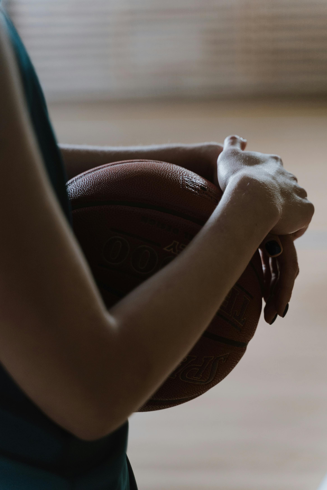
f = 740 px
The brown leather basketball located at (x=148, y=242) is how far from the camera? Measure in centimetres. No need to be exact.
67
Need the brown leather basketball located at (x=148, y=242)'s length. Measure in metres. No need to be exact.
0.23
